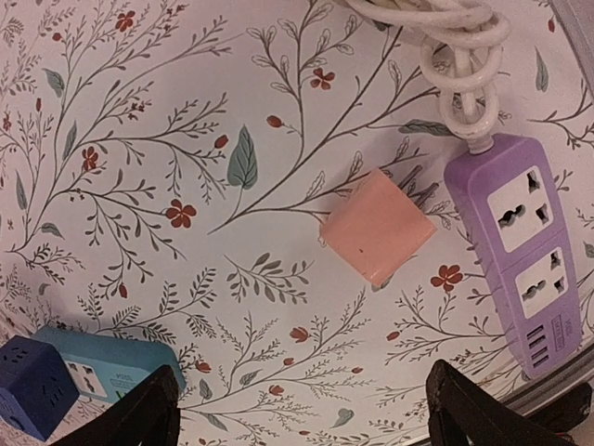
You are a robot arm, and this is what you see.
1. Would a hand coming straight in from the right edge of the frame pass the purple power strip seen at 545,336's horizontal position before reaching the pink plug seen at 378,228's?
Yes.
2. Discarding the one that sits higher in the picture, which of the purple power strip seen at 545,336 or the pink plug seen at 378,228 is kept?
The purple power strip.
3. With pixel rows counted downward from the top edge, which has the smaller row number, the purple power strip seen at 545,336 or the pink plug seen at 378,228?
The pink plug.
4. If the pink plug seen at 378,228 stays put and the purple power strip seen at 545,336 is nudged so they touch, which way is the purple power strip seen at 545,336 nudged, left or right, as the camera sees it?
Left.
